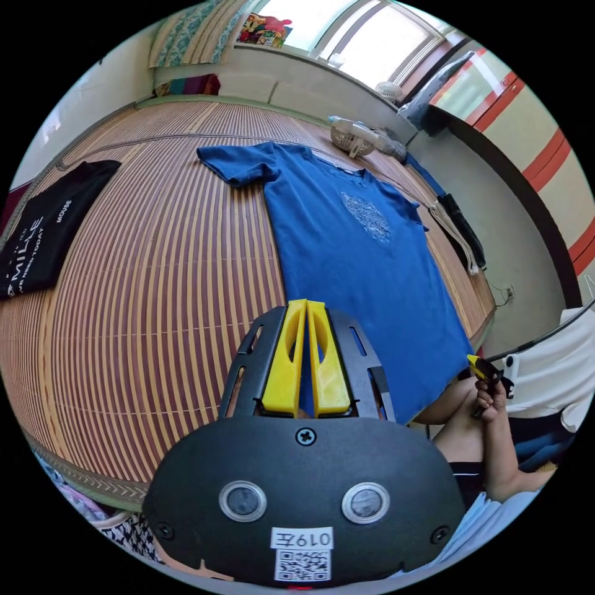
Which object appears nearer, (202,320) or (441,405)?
(202,320)

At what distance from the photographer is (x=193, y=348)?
230 mm

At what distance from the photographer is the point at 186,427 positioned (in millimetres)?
183

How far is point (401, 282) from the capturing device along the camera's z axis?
0.488 m

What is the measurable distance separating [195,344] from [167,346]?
0.150 ft

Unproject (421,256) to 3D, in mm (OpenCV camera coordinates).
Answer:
(512, -195, 622)

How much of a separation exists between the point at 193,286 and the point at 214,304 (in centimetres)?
5.0

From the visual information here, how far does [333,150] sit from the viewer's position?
2.924 feet

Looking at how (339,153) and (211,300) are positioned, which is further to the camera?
(339,153)

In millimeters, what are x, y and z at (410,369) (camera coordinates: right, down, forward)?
(289, 175, 387)

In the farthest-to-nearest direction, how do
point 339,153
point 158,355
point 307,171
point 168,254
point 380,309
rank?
point 339,153
point 307,171
point 380,309
point 168,254
point 158,355

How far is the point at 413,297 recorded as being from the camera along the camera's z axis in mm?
490

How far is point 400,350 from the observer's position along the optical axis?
39.1 centimetres

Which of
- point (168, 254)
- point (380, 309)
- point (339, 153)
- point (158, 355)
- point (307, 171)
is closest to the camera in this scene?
point (158, 355)

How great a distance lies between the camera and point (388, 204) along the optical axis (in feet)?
2.323

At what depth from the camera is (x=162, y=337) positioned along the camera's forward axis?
0.707 ft

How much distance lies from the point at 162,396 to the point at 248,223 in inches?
14.32

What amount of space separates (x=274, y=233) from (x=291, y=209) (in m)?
0.095

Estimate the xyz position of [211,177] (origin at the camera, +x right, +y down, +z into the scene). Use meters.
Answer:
(-0.249, -0.350, 0.375)

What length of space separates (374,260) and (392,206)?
50.1 centimetres

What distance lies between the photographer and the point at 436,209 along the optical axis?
1.038 m

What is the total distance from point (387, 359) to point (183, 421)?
417 millimetres
